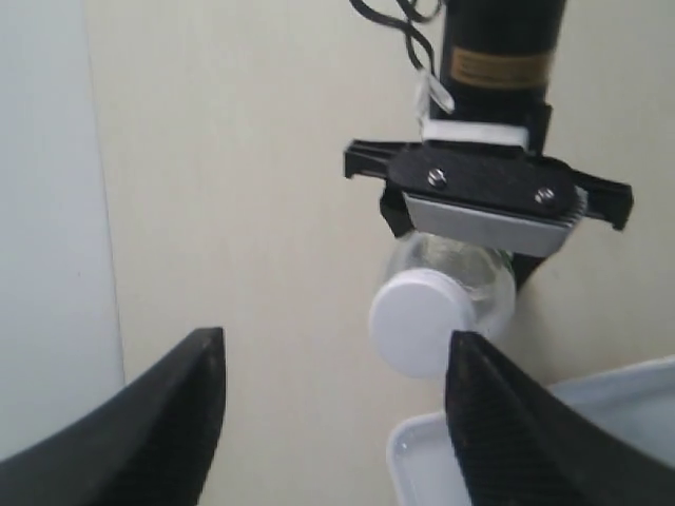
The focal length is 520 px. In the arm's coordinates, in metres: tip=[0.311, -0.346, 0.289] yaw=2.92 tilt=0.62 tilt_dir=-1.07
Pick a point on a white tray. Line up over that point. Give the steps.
White tray: at (629, 401)
Going straight down, the gripper lands at: (441, 331)
Gap right in the picture ≈ 0.075 m
Gap up in the picture ≈ -0.066 m
Picture right, in the arm's axes = (cos(yaw), sin(yaw)) = (cos(2.92), sin(2.92)) = (-0.976, 0.220)
Picture up, in the arm's axes = (-sin(yaw), cos(yaw)) = (-0.220, -0.976)
Move = gap right · picture right + gap up · picture up = 0.075 · (-0.976, 0.220) + (-0.066) · (-0.220, -0.976) = (-0.059, 0.081) m
Goal = tip + move = (0.311, -0.346) + (-0.059, 0.081) = (0.252, -0.265) m
Length of the move = √((-0.059)² + 0.081²) = 0.100 m
Lined up before the move (within 0.02 m)? 0.100 ≥ 0.02, so no
